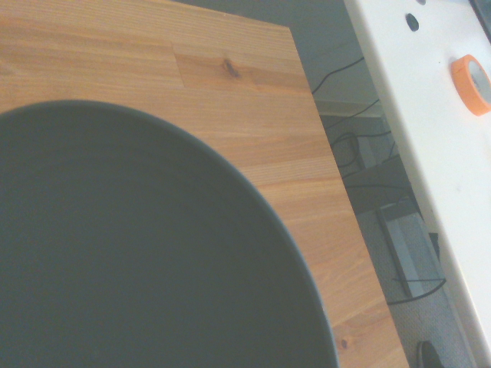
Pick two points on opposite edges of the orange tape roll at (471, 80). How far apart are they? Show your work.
True size ≈ 9.9 cm
Edge pixels: (460, 59), (486, 112)
Apparent size = √((486 - 460)² + (112 - 59)²) = 59 px
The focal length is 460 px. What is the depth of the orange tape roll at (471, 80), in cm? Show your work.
Depth = focal length · true size / apparent size = 460 · 9.9 / 59 = 77.2 cm
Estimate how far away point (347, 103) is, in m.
1.903
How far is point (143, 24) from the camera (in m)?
0.391
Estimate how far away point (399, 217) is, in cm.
196.5
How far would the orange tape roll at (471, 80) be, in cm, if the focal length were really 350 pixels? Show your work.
Depth = focal length · true size / apparent size = 350 · 9.9 / 59 = 58.7 cm
